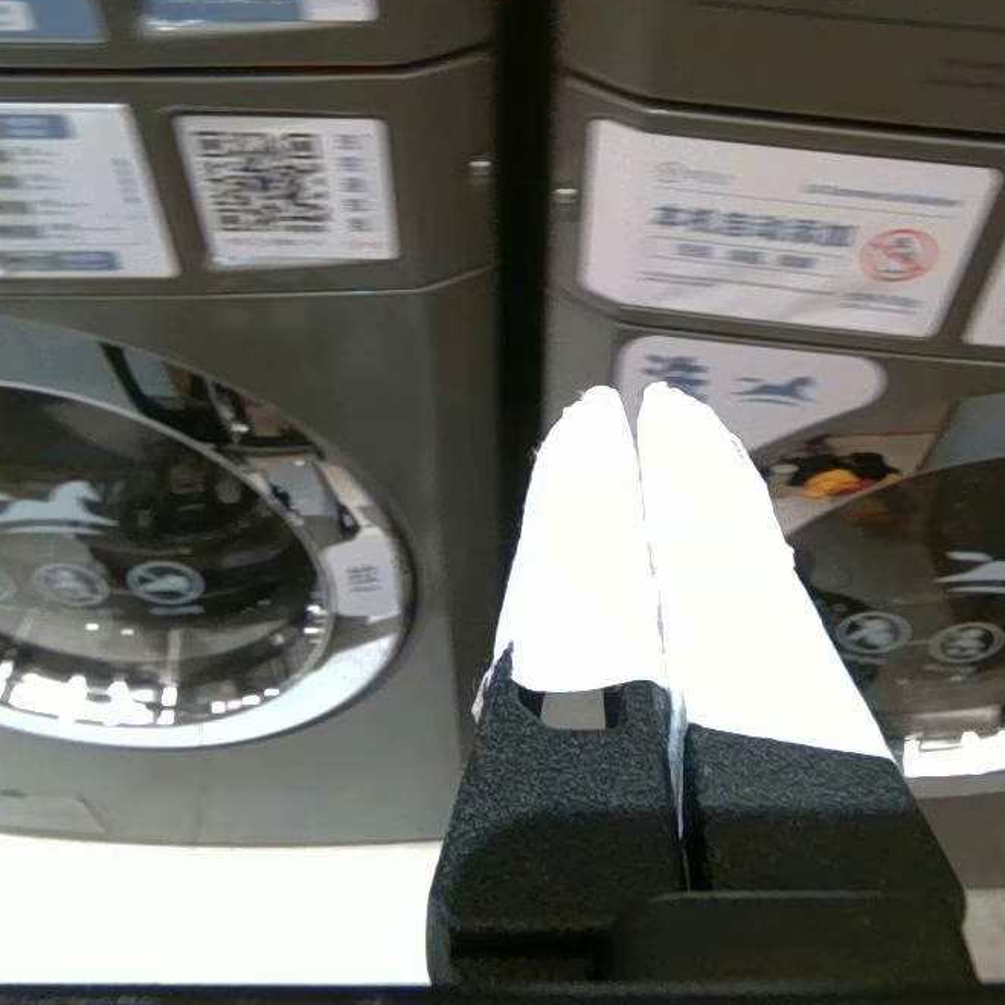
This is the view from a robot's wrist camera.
Query: Hey, could you tell me where the QR sticker sits relative to the gripper camera? Give me x, y, z in mm, with the axes defined as x right, y up, z forward.
Result: -138, 148, 506
